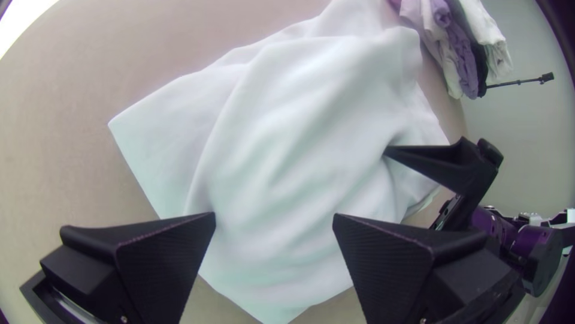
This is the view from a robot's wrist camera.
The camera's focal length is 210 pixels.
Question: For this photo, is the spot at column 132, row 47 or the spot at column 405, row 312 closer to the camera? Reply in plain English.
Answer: Between the spot at column 405, row 312 and the spot at column 132, row 47, the nearer to the camera turns out to be the spot at column 405, row 312.

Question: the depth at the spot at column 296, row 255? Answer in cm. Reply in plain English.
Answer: In camera coordinates, the spot at column 296, row 255 has a depth of 12.9 cm.

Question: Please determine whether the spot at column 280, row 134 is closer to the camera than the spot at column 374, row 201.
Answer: yes

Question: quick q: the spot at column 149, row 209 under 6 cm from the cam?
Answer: no

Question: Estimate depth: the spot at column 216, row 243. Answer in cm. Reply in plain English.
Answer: The distance from the camera to the spot at column 216, row 243 comes out to 12.5 cm.

